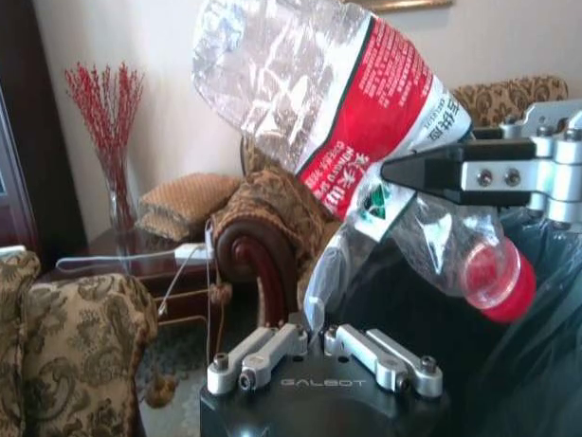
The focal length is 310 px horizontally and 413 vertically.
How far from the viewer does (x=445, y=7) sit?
81.87 inches

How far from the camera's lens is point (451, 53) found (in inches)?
83.94

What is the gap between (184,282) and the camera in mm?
1382

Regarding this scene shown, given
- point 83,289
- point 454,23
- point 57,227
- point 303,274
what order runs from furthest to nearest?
1. point 454,23
2. point 57,227
3. point 303,274
4. point 83,289

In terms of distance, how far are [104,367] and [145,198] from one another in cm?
111.5

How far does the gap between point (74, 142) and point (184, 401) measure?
4.887 feet

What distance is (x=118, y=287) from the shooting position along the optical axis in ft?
2.775

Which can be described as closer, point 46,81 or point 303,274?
point 303,274

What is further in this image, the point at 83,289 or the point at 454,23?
the point at 454,23

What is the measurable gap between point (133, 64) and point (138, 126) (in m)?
0.291

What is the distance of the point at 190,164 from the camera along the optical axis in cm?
212.0

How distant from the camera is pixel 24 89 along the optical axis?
173.4 centimetres

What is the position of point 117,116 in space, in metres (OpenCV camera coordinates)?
(-1.079, -0.478, 1.918)

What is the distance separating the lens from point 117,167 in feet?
6.232

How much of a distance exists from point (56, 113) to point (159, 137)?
2.053 ft

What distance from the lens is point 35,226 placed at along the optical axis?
1.726m

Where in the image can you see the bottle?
[303,81]

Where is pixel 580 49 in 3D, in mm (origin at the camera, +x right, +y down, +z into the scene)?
(2115, -923, 2191)
